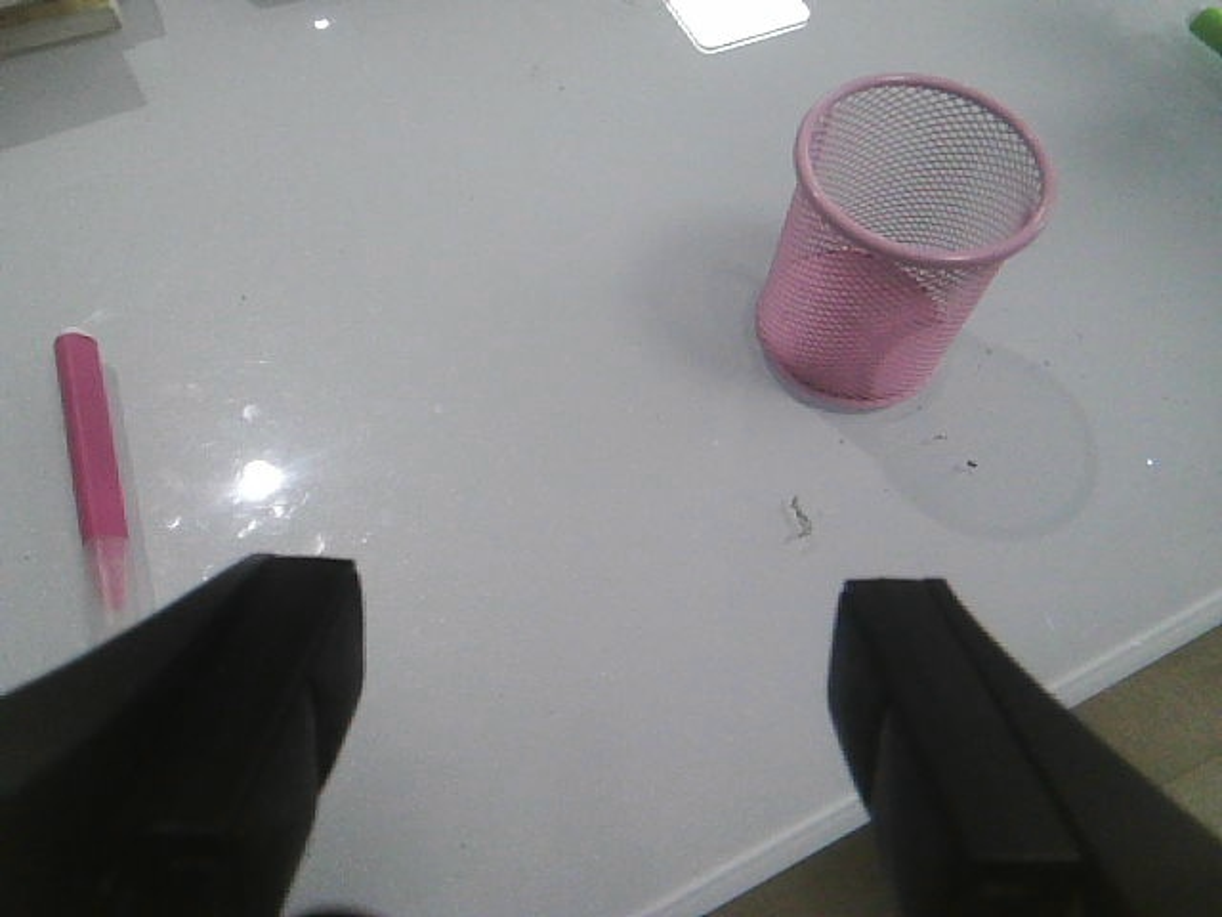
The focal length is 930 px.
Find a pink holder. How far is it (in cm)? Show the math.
Location: (923, 180)
Edges: (867, 408), (945, 81)
Size in the image = sqrt((945 - 867)^2 + (408 - 81)^2) = 336 px
Actual size ≈ 12.5 cm
Distance from the camera = focal length * actual size / size in the image = 930 * 12.5 / 336 = 34.6 cm
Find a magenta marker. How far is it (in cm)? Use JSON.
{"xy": [79, 362], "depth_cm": 37.0}
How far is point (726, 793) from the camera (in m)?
0.309
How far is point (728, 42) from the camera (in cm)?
49.7
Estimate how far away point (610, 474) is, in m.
0.366
